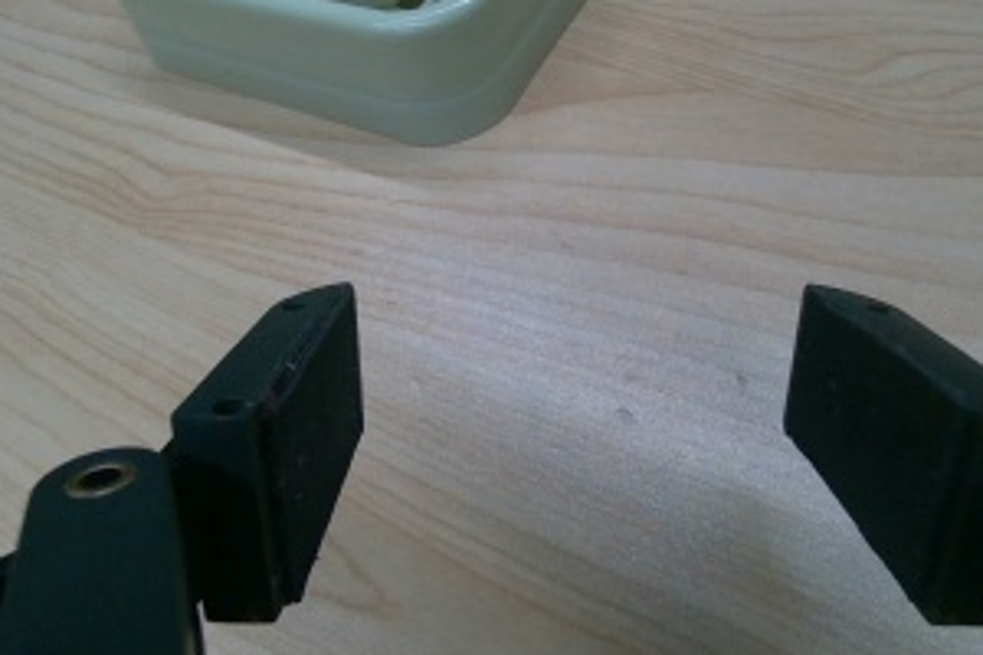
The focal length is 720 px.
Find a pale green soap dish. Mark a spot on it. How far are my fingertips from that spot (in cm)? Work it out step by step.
Where the fingertips would meet: pixel (572, 349), depth: about 11.2 cm
Pale green soap dish: pixel (414, 70), depth: about 15.7 cm
Ahead = object depth - fingertip depth = 15.7 - 11.2 = 4.5 cm
Right of the fingertips: about -3.1 cm
Down from the fingertips: about -5.9 cm
Total distance = sqrt(ahead^2 + right^2 + down^2) = sqrt(4.5^2 + (-3.1)^2 + (-5.9)^2) = 8.0 cm
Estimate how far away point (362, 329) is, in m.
0.151
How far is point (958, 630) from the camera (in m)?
0.105
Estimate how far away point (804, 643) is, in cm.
10.9
